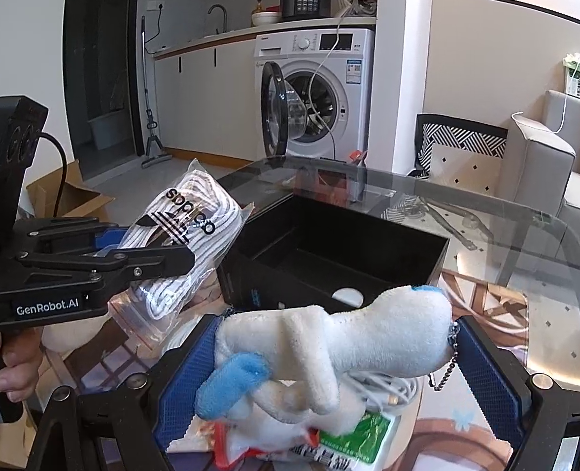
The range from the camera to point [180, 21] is 1.9 m.
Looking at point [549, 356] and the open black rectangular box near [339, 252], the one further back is the open black rectangular box near [339, 252].
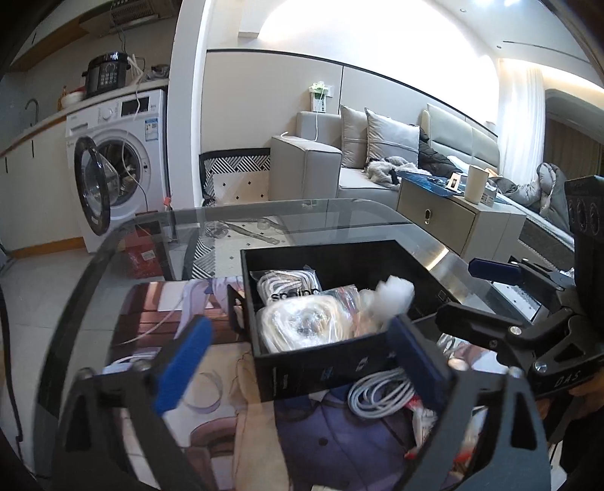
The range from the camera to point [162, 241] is 0.4 m.
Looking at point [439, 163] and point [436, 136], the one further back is point [436, 136].
